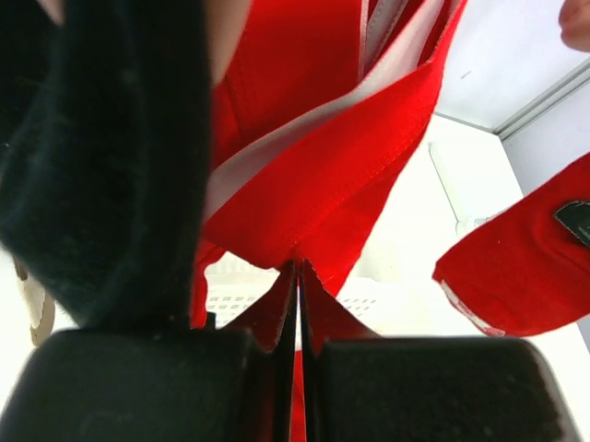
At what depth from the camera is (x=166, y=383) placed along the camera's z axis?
0.103ft

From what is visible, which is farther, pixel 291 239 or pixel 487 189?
pixel 487 189

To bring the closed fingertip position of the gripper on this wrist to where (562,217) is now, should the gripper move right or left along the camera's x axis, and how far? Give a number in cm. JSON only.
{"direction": "right", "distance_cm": 14.8}

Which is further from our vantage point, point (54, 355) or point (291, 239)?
point (291, 239)

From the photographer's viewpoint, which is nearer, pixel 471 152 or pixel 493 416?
pixel 493 416

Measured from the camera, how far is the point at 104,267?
6.2cm

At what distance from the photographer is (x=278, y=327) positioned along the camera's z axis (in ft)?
0.269

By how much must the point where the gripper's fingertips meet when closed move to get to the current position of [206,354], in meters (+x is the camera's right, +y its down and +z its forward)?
(-0.007, -0.007, -0.116)

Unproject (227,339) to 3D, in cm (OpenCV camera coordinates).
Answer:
(-0.7, 1.1, 3.4)

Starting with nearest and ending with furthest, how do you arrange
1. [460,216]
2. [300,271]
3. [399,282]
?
[300,271] < [399,282] < [460,216]

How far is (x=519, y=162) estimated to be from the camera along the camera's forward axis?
2.659ft

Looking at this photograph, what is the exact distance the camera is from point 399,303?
14.12 inches

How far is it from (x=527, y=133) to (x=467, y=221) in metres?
0.377

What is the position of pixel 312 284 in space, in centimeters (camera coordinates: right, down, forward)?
(0.4, 2.0, 11.6)

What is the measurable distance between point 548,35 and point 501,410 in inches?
31.70

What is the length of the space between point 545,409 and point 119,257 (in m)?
0.061

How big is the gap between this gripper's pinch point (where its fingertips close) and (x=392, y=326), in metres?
0.259

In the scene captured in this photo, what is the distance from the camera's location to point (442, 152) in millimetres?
677

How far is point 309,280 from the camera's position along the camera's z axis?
119 millimetres

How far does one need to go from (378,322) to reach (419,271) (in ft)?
0.560

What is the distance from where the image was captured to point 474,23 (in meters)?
0.588

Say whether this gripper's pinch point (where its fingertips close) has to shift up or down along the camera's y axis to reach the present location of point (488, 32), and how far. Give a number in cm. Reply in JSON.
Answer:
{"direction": "up", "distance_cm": 34.3}

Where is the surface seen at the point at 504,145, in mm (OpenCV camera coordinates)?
(482, -181, 845)

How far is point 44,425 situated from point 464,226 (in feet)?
2.042

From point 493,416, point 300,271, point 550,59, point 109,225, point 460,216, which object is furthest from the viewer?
point 550,59

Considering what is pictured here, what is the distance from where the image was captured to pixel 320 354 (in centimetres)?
4.0

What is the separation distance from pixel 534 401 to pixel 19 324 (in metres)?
0.378
